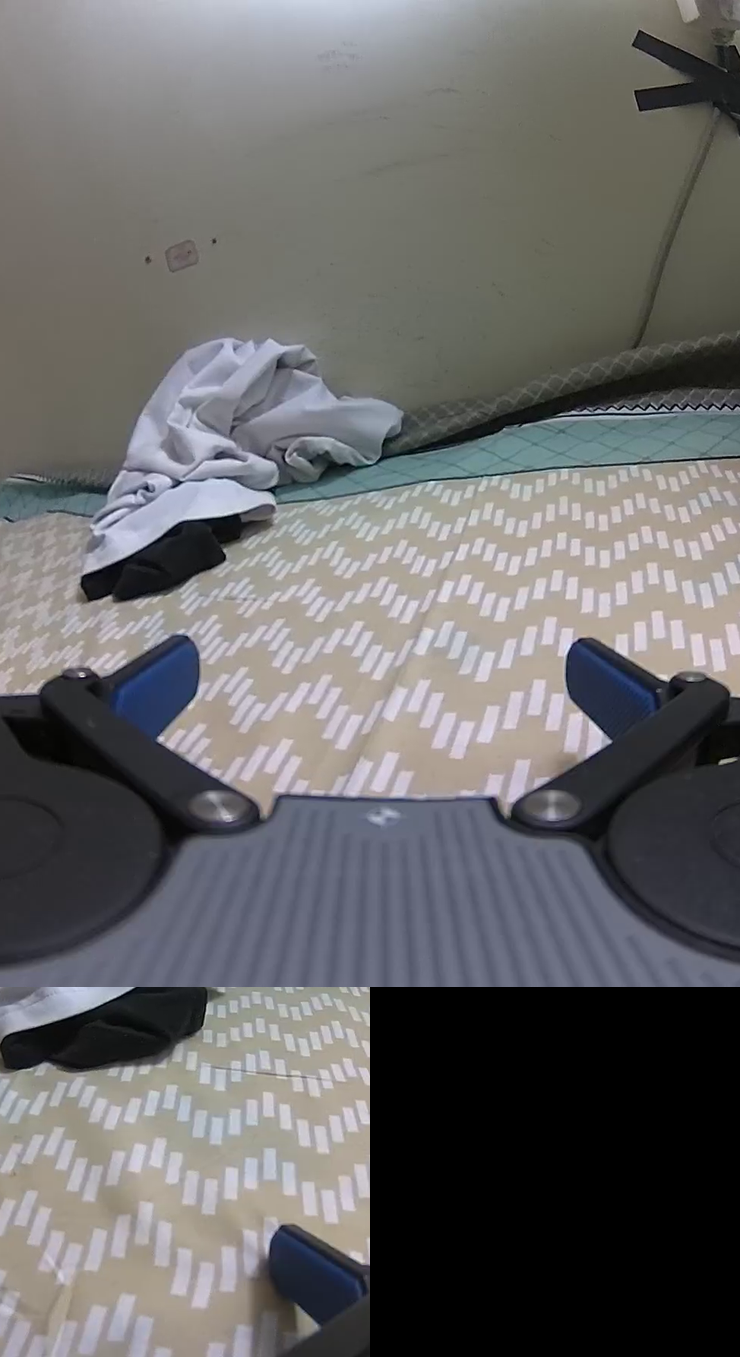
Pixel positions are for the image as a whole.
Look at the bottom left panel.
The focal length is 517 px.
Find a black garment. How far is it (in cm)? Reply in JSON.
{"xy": [122, 1033], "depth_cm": 24.0}
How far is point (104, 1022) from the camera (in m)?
0.245
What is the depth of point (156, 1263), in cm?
14.9
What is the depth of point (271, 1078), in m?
0.225
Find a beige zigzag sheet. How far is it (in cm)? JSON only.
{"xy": [32, 1137], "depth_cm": 20.2}
